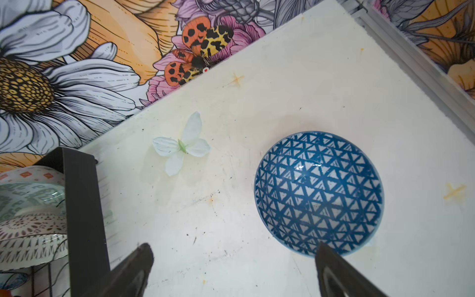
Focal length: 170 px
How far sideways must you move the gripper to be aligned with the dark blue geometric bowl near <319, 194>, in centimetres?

right by 9.6 cm

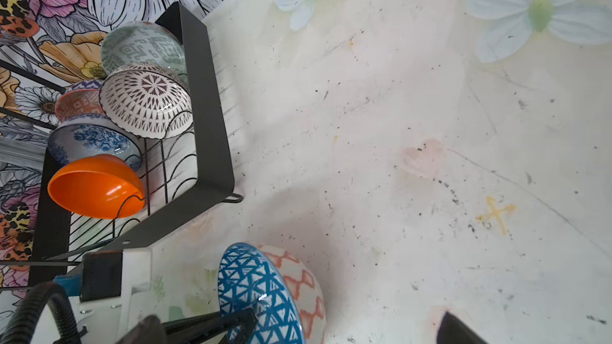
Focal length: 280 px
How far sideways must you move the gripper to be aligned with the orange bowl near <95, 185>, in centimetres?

left by 29.7 cm

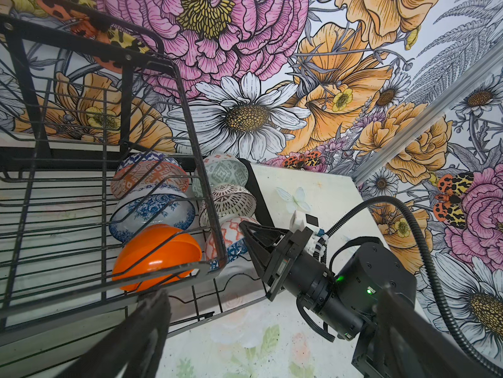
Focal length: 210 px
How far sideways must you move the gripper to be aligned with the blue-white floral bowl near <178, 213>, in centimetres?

left by 17.5 cm

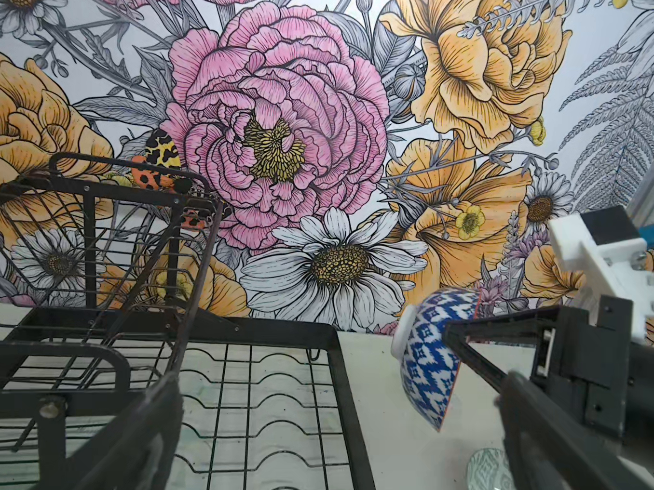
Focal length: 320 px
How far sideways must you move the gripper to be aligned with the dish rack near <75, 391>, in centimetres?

left by 13.7 cm

